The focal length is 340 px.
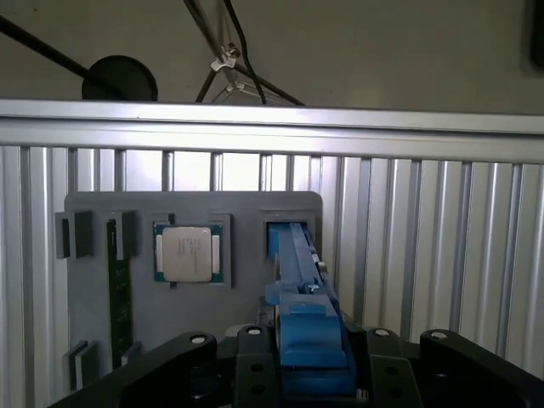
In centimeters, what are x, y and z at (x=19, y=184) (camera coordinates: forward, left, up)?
(27.2, 20.6, 2.0)

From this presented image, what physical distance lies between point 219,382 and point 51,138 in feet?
0.833

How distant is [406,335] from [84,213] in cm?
27.3

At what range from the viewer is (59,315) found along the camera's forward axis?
10.89 inches

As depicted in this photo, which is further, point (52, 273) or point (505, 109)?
point (505, 109)

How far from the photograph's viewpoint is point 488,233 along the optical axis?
0.889 ft

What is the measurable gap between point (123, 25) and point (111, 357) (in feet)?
3.788

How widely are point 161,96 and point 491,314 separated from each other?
1.080 metres

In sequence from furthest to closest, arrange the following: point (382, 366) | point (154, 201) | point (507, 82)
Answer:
point (507, 82) > point (154, 201) > point (382, 366)

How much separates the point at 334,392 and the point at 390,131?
0.217 metres

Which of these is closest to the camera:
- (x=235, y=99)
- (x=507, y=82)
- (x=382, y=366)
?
(x=382, y=366)

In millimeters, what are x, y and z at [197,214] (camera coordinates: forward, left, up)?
(263, 58, -5)

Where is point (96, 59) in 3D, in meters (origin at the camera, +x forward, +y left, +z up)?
(1.095, 0.576, 0.492)

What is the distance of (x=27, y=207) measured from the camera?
0.896 ft

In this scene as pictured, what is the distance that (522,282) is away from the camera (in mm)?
272

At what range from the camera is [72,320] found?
273 mm

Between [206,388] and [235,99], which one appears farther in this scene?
[235,99]

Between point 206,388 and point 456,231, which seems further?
point 456,231

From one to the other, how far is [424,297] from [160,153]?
0.801 feet

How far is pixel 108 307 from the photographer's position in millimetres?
243

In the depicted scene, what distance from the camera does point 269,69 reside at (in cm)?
106.2

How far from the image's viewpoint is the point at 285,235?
233 millimetres

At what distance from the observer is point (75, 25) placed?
3.580 ft
